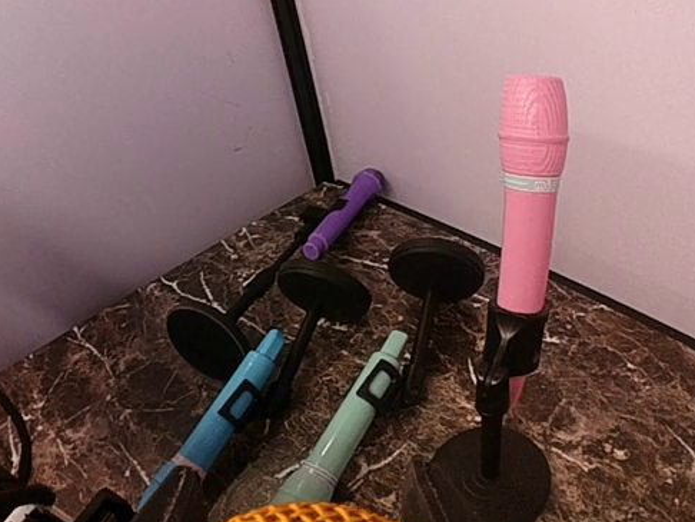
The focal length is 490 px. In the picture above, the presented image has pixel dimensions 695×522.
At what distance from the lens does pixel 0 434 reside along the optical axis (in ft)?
1.65

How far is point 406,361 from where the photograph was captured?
0.53 m

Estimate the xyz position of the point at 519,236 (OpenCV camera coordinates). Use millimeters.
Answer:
(108, -14, 294)

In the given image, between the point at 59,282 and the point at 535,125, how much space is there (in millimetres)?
702

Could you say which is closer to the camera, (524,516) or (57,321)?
(524,516)

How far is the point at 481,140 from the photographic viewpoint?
0.61 meters

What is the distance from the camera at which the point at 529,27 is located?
1.535 ft

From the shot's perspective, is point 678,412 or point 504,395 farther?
point 678,412

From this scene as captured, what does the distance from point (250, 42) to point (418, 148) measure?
1.084ft

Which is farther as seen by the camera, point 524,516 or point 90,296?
point 90,296

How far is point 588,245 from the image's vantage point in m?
0.56

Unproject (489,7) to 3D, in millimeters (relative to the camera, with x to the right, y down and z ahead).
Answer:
(167, -283, 490)

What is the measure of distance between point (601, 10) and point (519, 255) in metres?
0.29

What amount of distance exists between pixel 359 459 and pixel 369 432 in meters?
0.03

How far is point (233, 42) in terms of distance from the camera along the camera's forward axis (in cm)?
72.8

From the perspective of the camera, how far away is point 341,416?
43.4 cm

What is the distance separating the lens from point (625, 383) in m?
0.45

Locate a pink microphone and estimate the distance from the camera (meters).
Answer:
(531, 182), 0.278 meters
